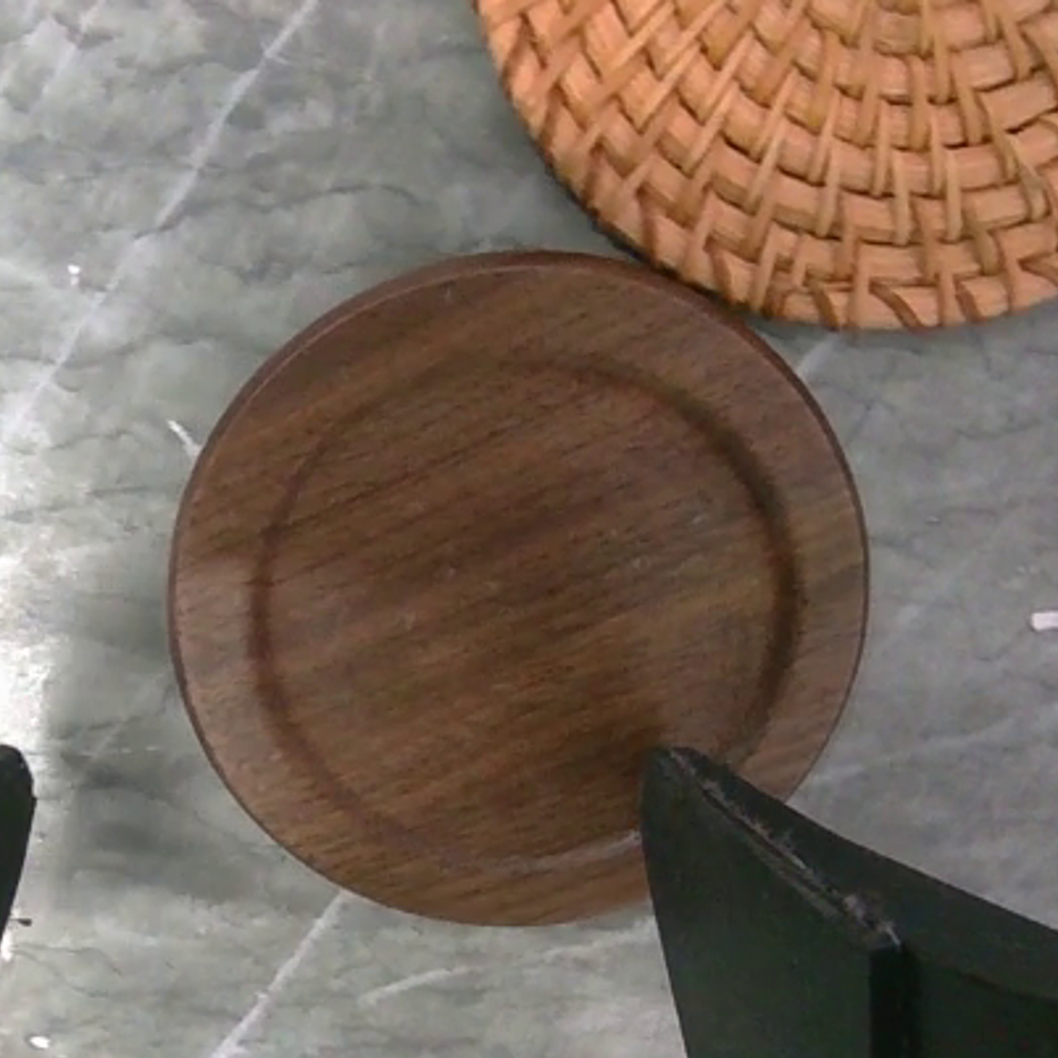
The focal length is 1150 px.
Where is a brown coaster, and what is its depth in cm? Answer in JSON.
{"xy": [522, 546], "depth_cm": 14.5}
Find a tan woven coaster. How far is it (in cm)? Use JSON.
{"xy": [885, 164], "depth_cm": 13.1}
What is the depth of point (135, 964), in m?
0.17
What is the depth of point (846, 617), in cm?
14.5
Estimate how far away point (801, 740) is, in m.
0.15
